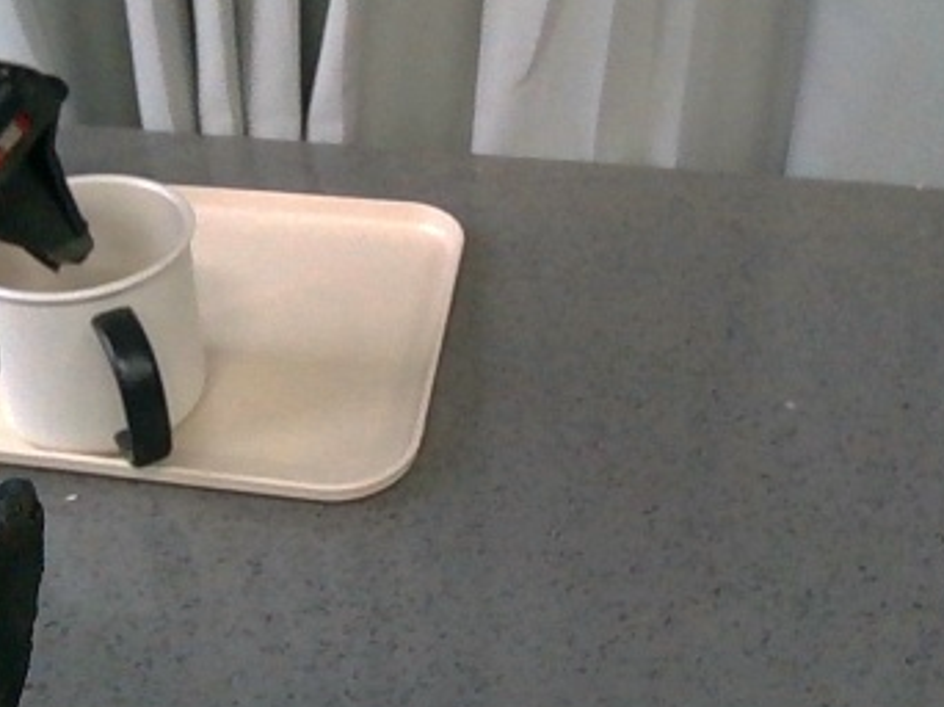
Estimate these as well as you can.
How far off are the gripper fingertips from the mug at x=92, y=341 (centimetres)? I estimate 34.5 centimetres.
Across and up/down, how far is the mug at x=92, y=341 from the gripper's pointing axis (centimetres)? Move 13.0 centimetres left and 16.4 centimetres down.
